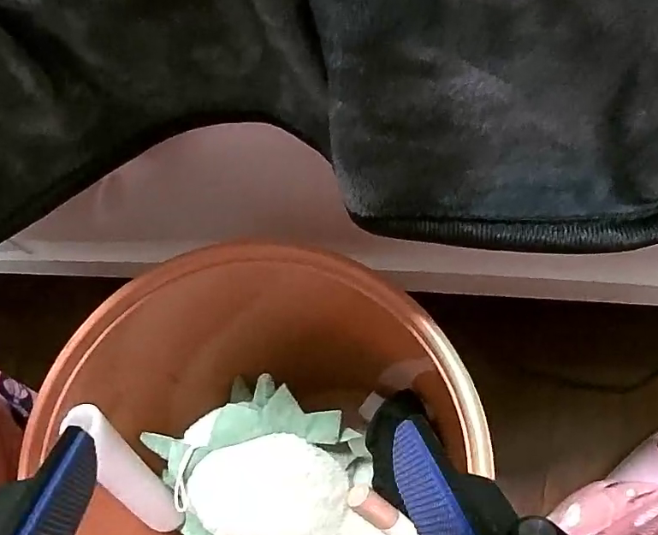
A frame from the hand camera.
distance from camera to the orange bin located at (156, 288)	0.26 m.
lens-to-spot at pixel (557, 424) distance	0.42 m.
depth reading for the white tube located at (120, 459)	0.26 m.
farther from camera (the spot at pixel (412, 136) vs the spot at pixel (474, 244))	The spot at pixel (474, 244).
